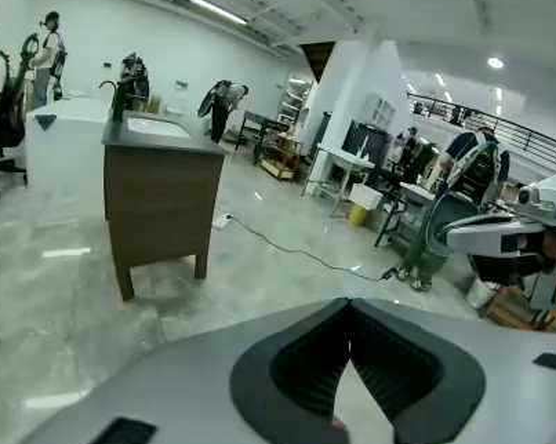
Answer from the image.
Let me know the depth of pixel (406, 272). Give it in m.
About 1.6 m.
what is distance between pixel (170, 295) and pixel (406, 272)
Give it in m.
About 1.7 m.
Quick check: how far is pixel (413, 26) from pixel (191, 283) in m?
About 3.8 m.
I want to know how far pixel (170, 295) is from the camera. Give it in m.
About 1.1 m.
